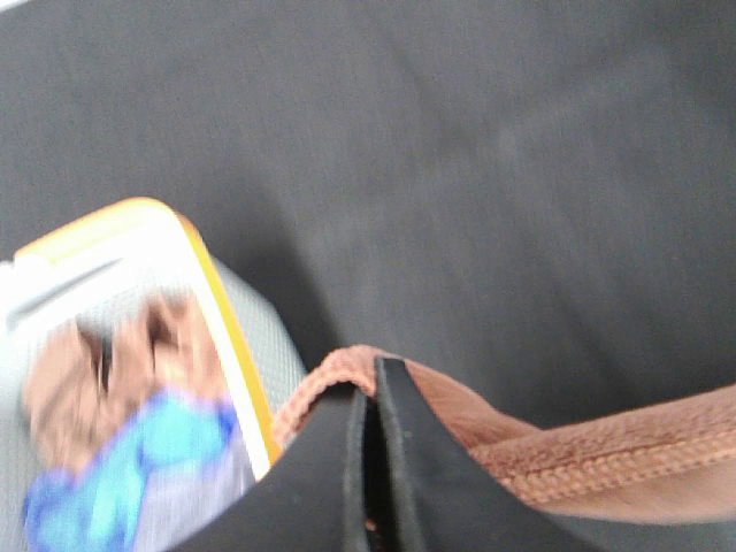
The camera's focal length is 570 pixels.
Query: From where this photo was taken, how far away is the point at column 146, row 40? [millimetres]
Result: Roughly 804 millimetres
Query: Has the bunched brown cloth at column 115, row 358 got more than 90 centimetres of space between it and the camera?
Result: No
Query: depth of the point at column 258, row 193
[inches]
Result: Roughly 25.5 inches
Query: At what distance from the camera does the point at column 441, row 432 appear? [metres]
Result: Roughly 0.087 metres
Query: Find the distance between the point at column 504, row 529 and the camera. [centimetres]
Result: Roughly 6.2 centimetres
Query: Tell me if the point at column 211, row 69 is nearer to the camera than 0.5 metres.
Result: No
